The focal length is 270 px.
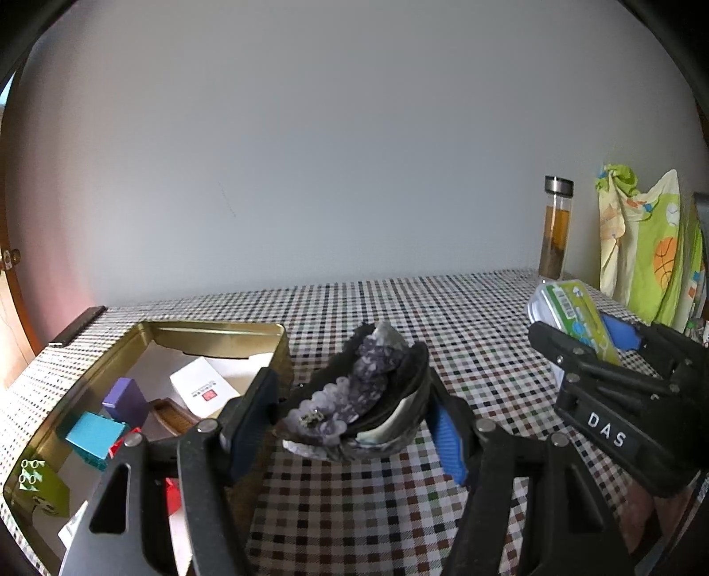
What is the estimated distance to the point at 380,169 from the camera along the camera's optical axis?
41.0 centimetres

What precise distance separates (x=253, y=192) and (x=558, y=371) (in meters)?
0.461

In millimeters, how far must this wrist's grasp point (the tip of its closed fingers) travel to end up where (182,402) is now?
146

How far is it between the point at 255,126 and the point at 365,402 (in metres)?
0.450

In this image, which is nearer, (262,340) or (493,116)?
(262,340)

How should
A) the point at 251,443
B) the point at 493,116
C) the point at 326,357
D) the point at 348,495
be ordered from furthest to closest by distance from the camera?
the point at 493,116 → the point at 326,357 → the point at 348,495 → the point at 251,443

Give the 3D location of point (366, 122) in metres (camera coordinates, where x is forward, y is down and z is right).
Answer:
(0.373, -0.296, 0.033)

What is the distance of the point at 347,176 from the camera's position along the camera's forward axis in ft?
1.348

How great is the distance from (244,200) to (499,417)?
0.463 meters

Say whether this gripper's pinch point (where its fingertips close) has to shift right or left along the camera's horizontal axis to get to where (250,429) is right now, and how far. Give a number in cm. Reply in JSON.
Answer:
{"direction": "left", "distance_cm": 3.2}

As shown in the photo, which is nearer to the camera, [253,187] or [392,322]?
[392,322]

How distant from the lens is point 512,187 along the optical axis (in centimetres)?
43.2

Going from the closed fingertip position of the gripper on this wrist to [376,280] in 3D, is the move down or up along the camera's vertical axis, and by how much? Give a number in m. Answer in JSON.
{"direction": "up", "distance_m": 0.073}

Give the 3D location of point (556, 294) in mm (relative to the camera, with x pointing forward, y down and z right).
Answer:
(133, -5, 132)

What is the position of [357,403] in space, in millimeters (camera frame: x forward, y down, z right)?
(91, 36, 4)

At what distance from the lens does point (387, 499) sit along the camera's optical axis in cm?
13.6

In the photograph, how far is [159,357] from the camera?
0.830 ft

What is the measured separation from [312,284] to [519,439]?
0.440 meters

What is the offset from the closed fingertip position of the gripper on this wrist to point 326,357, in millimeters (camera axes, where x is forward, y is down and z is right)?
(150, 23, -21)

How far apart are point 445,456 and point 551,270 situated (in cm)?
51.4

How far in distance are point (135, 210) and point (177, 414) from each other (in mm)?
448

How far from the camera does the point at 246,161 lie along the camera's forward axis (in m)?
0.384

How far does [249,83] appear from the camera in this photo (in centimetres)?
32.2

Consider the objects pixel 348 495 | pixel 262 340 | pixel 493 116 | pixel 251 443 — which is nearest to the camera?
pixel 251 443

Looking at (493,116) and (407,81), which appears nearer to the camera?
(407,81)

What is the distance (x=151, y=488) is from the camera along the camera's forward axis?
0.048 metres

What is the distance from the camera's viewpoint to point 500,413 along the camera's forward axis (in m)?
0.188
